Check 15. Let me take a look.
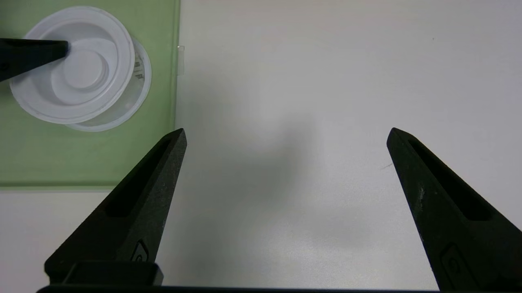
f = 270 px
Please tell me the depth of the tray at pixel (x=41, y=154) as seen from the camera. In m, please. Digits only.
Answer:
0.243
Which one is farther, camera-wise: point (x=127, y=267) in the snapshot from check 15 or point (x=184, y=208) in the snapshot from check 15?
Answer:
point (x=184, y=208) in the snapshot from check 15
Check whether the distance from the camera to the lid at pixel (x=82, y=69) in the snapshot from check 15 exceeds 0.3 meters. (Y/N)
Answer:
N
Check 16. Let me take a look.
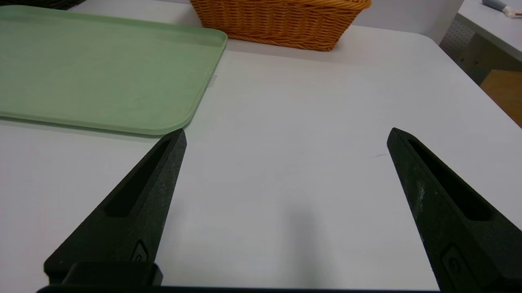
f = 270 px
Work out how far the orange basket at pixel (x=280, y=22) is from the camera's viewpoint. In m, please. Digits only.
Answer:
0.410
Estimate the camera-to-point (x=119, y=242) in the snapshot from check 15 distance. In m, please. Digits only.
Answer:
0.061
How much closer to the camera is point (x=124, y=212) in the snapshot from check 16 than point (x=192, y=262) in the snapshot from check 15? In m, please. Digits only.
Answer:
0.147
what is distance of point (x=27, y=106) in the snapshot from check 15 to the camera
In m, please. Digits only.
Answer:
0.213
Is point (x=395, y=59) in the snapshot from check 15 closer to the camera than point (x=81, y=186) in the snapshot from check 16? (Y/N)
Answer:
N
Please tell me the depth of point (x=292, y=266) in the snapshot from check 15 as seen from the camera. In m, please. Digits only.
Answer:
0.224
